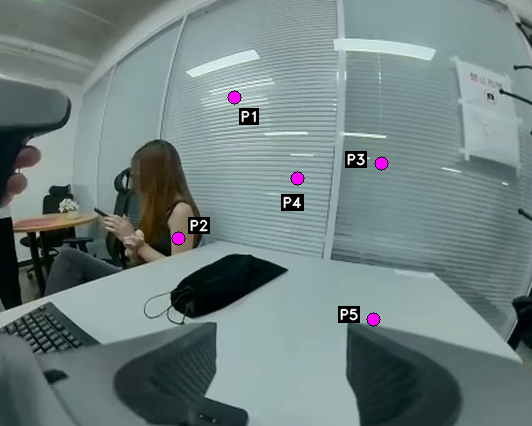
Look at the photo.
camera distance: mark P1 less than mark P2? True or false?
False
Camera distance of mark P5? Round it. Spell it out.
Thirty-two centimetres
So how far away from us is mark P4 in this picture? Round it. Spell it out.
Seventy-eight centimetres
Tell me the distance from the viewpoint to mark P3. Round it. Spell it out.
Sixty-five centimetres
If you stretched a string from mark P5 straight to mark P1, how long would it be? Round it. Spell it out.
One hundred six centimetres
